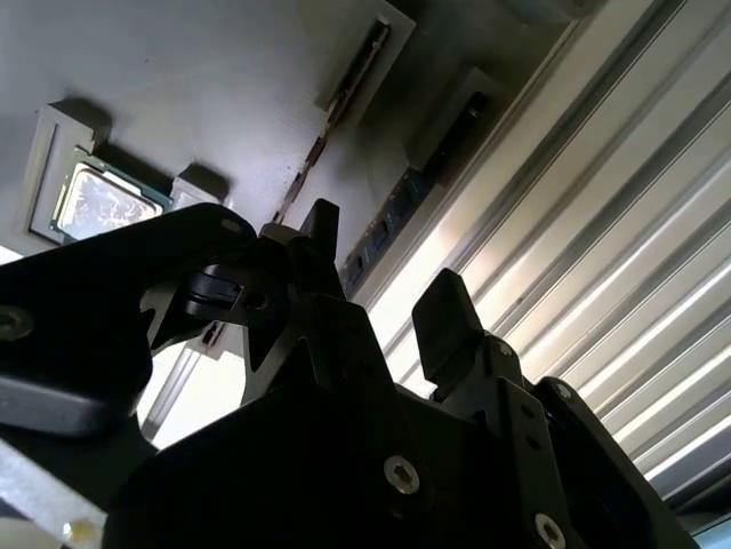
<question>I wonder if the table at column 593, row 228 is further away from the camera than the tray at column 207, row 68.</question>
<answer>Yes.</answer>
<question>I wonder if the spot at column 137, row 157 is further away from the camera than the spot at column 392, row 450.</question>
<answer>Yes.</answer>
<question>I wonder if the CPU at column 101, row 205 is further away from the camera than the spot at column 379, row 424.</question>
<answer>Yes.</answer>
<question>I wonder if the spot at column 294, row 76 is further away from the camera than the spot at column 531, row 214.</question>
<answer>No.</answer>
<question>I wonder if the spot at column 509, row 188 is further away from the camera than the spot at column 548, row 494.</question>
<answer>Yes.</answer>
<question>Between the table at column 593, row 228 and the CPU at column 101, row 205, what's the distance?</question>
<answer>19.3 centimeters.</answer>
